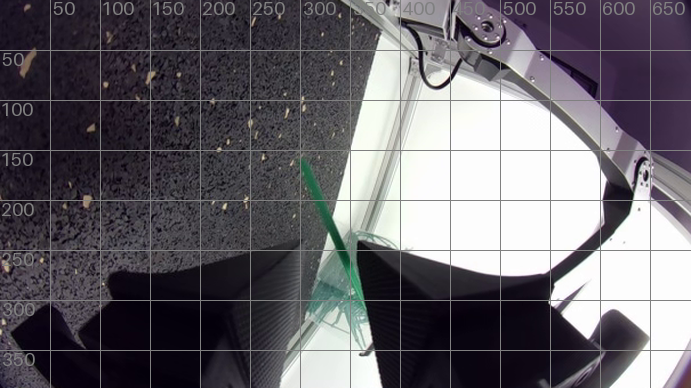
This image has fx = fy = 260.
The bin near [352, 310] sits 48 centimeters from the camera.
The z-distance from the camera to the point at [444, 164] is 69 centimeters.
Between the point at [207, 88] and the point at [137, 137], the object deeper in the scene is the point at [207, 88].
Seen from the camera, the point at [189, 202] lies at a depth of 13 centimeters.
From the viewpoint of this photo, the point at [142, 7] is 5 centimeters away.
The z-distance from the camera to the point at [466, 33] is 21 centimeters.
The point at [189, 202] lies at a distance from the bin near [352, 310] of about 44 centimeters.
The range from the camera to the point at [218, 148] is 13 centimeters.
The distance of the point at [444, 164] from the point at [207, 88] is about 67 centimeters.
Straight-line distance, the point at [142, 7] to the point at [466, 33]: 27 centimeters.
